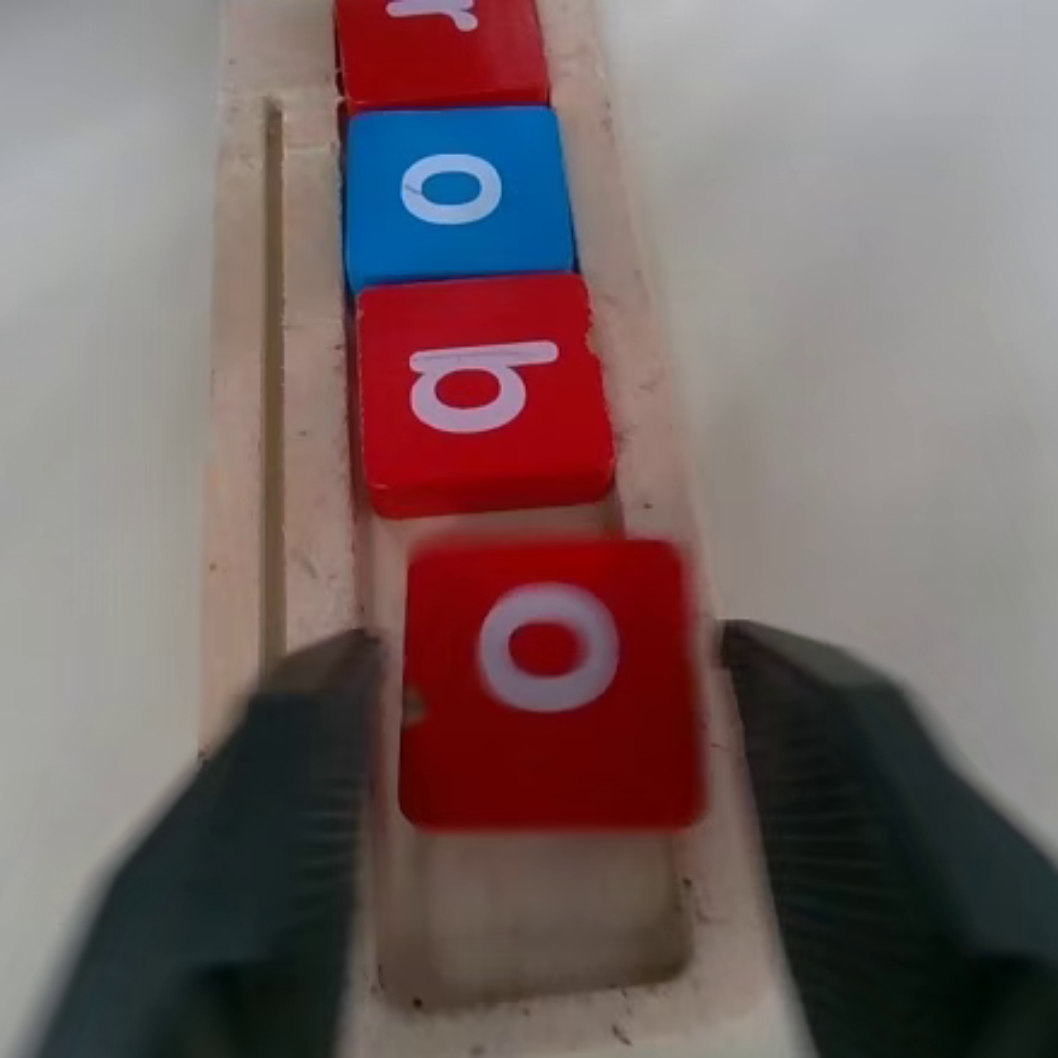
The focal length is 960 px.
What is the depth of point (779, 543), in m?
0.126
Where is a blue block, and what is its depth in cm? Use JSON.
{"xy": [456, 194], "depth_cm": 12.3}
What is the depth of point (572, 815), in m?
0.093
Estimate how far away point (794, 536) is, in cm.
12.6
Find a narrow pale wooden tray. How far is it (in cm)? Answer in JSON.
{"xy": [504, 945], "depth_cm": 9.4}
